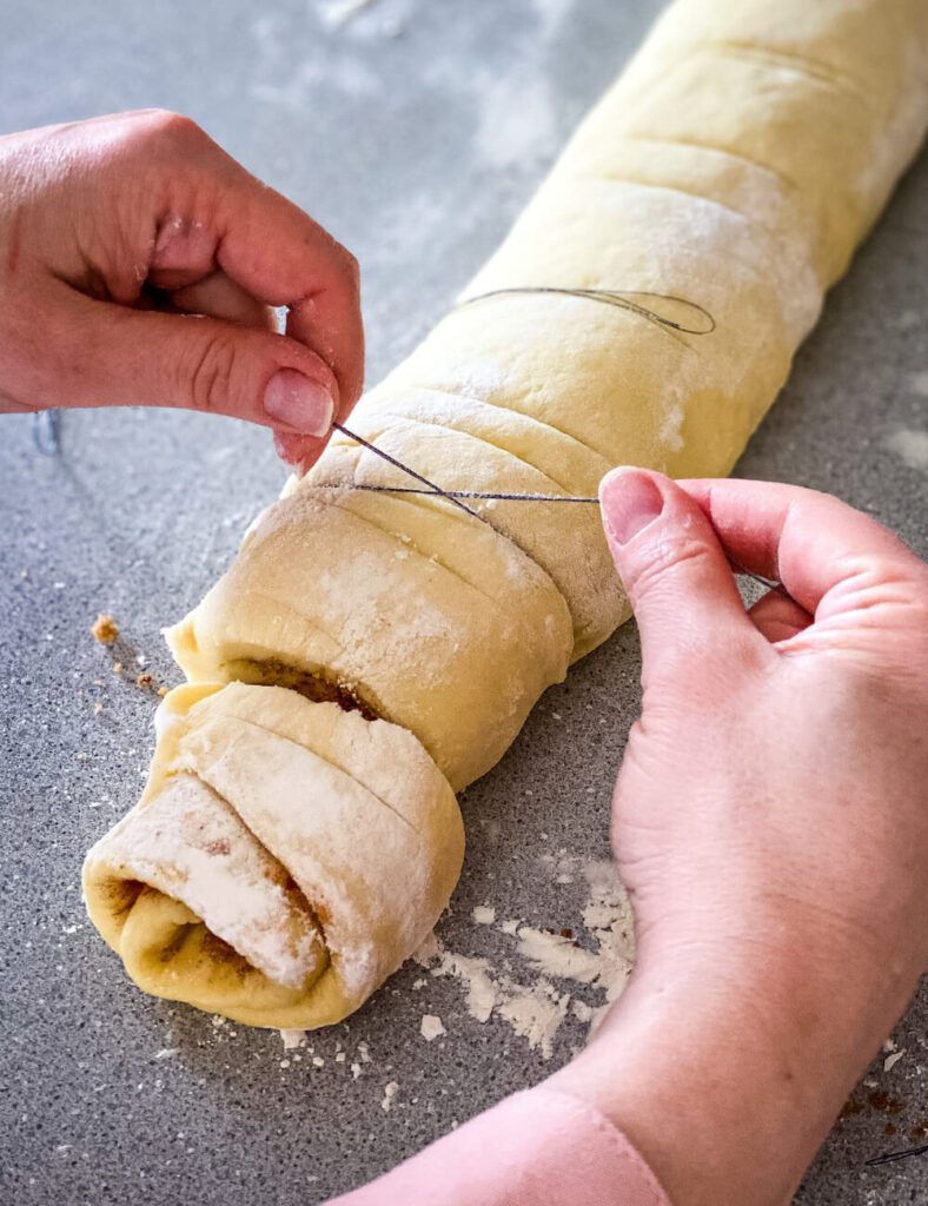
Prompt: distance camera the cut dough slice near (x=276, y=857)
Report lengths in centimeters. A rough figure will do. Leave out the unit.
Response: 36

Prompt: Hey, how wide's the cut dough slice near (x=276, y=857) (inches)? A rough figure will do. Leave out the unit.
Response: 3

